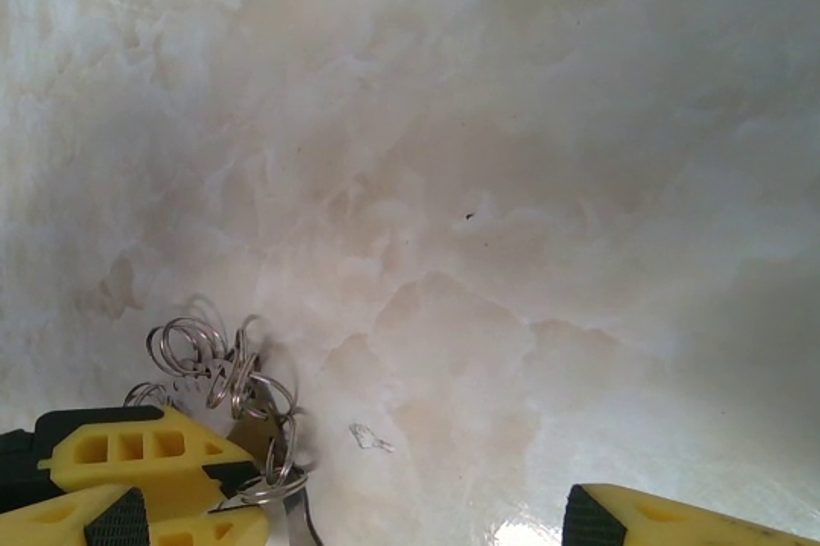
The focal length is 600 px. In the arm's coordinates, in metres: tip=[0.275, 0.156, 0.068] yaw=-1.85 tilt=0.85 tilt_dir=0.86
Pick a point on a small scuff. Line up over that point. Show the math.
Small scuff: at (368, 440)
Spot straight below the gripper: (543, 420)
Gap right in the image ~ -0.055 m
Gap up in the image ~ -0.020 m
Image right, in the arm's axes = (cos(yaw), sin(yaw)) = (cos(-1.85), sin(-1.85)) = (-0.276, -0.961)
Image up, in the arm's axes = (-sin(yaw), cos(yaw)) = (0.961, -0.276)
Move = gap right * image right + gap up * image up = -0.055 * (-0.276, -0.961) + (-0.020) * (0.961, -0.276) = (-0.004, 0.058) m
Target = tip + move = (0.275, 0.156) + (-0.004, 0.058) = (0.271, 0.214) m
Distance to move = sqrt((-0.004)**2 + 0.058**2) = 0.058 m
Lined up already (within 0.02 m)? 0.058 >= 0.02, so no
